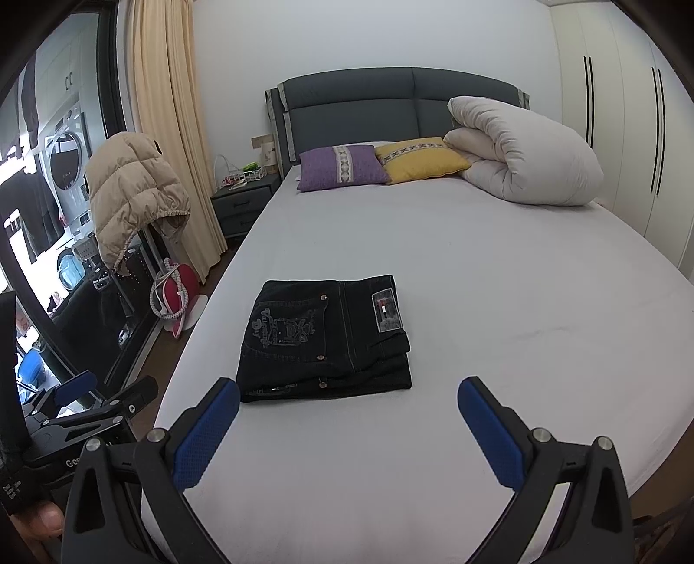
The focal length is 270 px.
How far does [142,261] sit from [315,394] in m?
1.647

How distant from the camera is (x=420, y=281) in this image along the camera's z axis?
20.55 inches

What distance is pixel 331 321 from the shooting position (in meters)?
0.400

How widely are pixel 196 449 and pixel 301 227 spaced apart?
31.61 inches

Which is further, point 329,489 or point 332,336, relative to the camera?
point 332,336

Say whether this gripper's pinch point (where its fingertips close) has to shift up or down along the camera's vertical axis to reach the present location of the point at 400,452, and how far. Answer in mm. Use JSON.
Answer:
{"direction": "down", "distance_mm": 143}

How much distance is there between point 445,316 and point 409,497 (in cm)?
29.8

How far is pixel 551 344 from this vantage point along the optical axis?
342mm

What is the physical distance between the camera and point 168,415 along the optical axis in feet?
1.084

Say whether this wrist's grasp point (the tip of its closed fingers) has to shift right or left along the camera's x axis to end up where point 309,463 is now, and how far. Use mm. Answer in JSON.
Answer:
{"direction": "left", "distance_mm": 50}

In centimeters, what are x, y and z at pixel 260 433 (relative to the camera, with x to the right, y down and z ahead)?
(-11.9, 18.0, 30.9)

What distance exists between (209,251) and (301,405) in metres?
1.774

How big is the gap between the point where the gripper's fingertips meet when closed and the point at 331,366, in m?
0.211

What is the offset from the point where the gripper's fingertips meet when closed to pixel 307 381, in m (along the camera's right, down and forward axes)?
(-0.055, 0.069, 0.194)

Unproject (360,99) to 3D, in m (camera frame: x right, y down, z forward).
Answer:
(0.071, -1.339, 1.434)

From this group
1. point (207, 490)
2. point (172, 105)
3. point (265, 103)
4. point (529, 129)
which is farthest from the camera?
point (265, 103)

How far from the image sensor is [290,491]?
24.4cm

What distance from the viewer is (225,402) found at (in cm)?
9.1

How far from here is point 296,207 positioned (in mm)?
973

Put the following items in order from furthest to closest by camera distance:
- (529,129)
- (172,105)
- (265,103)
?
(265,103) → (172,105) → (529,129)

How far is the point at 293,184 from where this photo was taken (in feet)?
4.251

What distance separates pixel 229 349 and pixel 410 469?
35.4cm

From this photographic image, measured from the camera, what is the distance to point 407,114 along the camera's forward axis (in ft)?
4.867

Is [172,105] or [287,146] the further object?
[287,146]

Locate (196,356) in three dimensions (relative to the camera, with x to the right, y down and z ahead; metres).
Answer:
(-0.286, 0.110, 0.431)

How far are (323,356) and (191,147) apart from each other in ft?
5.755

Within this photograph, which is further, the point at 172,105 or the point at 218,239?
the point at 218,239
